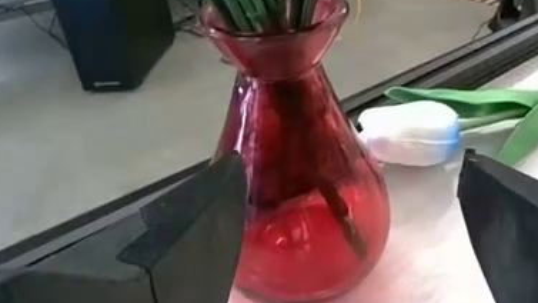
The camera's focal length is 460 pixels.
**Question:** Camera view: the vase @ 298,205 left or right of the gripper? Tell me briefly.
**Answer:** Left, I think.

